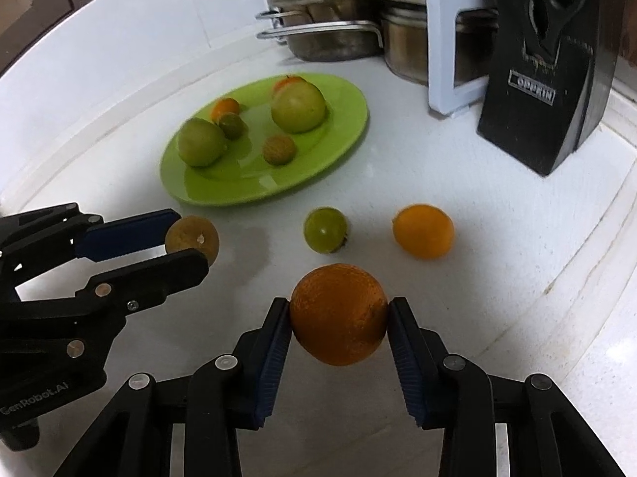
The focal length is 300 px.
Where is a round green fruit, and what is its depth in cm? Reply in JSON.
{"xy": [325, 230], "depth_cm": 18.5}
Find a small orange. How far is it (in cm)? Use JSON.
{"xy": [424, 231], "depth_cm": 17.0}
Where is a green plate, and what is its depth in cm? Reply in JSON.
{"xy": [247, 181], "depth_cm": 24.1}
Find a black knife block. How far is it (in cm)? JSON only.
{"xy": [515, 119], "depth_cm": 21.0}
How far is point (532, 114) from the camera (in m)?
0.19
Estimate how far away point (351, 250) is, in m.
0.20
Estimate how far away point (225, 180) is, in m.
0.26
